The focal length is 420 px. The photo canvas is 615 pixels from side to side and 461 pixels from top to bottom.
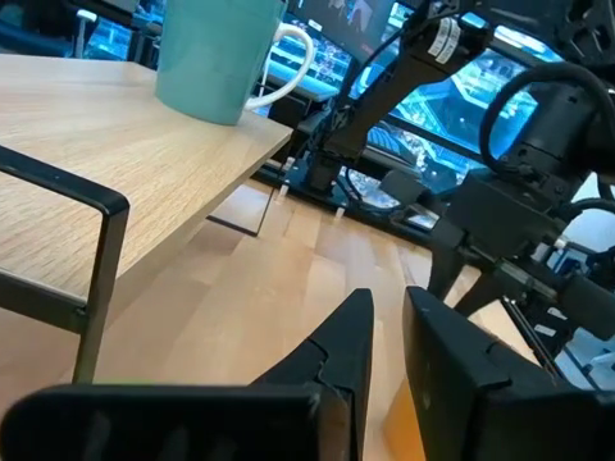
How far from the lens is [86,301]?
0.417 ft

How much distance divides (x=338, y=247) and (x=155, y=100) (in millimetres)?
342

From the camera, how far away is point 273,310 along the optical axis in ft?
1.384

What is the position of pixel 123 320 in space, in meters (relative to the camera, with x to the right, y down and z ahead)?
(-0.142, 0.071, 0.337)

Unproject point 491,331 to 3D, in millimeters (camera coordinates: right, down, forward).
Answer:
(262, 144, 564)

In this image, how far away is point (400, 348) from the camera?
44.0 cm

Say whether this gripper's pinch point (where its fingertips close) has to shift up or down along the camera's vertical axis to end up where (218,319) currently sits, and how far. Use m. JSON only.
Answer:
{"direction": "down", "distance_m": 0.059}

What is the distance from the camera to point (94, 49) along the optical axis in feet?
8.974

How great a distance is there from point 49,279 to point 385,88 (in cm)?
52.6

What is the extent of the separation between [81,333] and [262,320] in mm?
278

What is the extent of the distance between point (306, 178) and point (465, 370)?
730mm

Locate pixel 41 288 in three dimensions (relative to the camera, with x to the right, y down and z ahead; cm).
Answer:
(-7.5, 1.7, 12.5)

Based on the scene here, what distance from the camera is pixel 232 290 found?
429mm

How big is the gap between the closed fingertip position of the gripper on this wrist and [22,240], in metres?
0.117

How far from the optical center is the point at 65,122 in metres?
0.249

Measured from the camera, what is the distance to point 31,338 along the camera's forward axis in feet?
0.954

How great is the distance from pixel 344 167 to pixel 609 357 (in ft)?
10.838

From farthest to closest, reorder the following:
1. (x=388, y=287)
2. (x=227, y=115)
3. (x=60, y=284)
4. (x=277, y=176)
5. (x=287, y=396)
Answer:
(x=277, y=176)
(x=388, y=287)
(x=227, y=115)
(x=60, y=284)
(x=287, y=396)

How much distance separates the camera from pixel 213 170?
269 mm

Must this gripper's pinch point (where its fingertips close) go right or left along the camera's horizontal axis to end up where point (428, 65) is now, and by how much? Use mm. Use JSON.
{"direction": "right", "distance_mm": 129}

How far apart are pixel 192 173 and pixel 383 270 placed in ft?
1.376

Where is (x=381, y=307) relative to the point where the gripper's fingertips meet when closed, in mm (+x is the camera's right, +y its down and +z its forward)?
(71, 76, 402)

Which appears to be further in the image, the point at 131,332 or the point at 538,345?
the point at 538,345

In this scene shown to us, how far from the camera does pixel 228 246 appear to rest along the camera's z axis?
0.507m

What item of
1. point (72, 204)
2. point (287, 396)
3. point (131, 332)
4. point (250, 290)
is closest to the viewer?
point (287, 396)

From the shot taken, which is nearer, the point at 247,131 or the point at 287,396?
the point at 287,396
